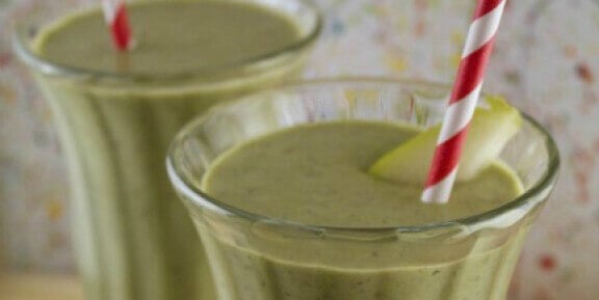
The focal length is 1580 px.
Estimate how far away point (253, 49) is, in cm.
46.5
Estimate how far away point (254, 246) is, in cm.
35.9
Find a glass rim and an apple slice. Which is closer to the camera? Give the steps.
Glass rim: at (404, 229), depth: about 34.1 cm
Apple slice: at (472, 153), depth: about 37.5 cm
Comparison: 34.1 < 37.5
Closer to the camera: glass rim
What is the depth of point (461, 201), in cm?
36.7
